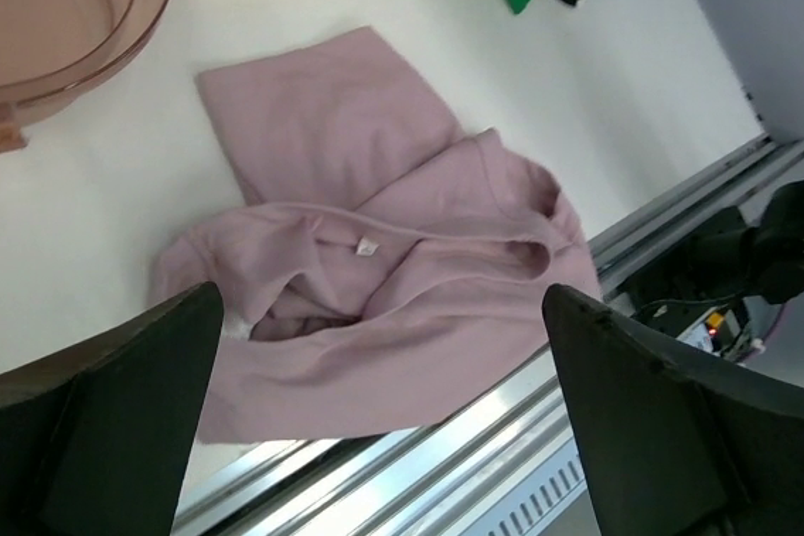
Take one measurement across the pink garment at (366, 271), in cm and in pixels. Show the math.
True span ~ 28.4 cm
Opposite edges: (306, 47), (409, 427)
Span in pixels = sqrt((409 - 306)**2 + (427 - 47)**2) = 394 px
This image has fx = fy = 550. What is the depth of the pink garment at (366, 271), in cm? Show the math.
Distance = focal length * true span / span in pixels = 550 * 28.4 / 394 = 39.6 cm
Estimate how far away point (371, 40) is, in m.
0.44
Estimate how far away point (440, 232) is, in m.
0.39
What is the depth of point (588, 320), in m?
0.12
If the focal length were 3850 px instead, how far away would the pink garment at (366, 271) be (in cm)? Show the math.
Distance = focal length * true span / span in pixels = 3850 * 28.4 / 394 = 277.5 cm
